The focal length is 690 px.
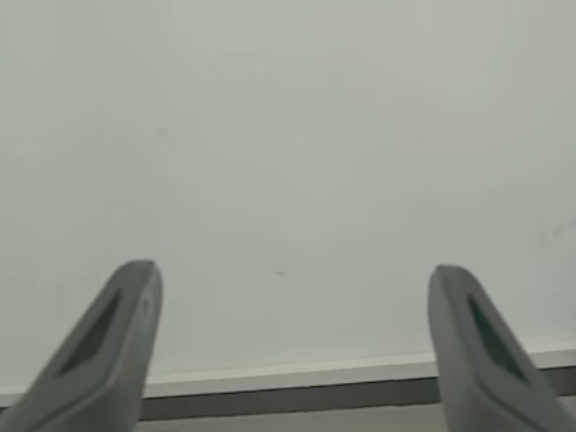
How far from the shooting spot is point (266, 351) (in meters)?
0.793

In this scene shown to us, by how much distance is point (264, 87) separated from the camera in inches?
25.20

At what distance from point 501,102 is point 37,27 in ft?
1.434

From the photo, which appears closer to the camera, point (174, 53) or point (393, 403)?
point (174, 53)

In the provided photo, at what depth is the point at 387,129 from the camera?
25.04 inches

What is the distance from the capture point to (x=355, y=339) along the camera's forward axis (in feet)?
2.498

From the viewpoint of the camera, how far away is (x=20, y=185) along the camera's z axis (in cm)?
74.6

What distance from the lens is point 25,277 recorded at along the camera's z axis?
0.808 metres

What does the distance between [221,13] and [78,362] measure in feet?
1.855

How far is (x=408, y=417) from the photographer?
773 millimetres

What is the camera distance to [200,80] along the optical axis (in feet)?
2.128

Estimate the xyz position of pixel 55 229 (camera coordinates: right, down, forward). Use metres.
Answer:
(-0.260, 0.016, 0.765)

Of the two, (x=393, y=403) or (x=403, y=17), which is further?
(x=393, y=403)

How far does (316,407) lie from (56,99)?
45.4 cm

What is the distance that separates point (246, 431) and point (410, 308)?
261 mm

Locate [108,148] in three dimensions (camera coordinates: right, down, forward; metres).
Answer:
(-0.183, -0.069, 0.703)

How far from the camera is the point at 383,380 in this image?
2.510 ft

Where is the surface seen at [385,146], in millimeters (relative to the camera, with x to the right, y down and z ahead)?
(92, -66, 645)

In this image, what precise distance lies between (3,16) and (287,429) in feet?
1.779

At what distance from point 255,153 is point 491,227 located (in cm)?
24.4

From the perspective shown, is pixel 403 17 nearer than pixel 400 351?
Yes
